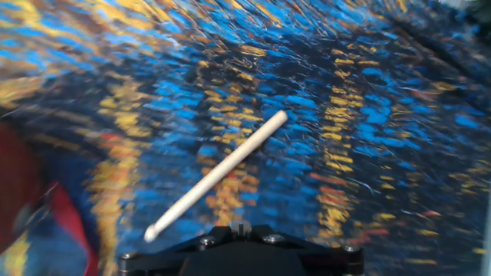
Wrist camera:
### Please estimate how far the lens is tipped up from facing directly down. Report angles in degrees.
4

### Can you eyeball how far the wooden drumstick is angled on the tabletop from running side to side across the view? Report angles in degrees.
42

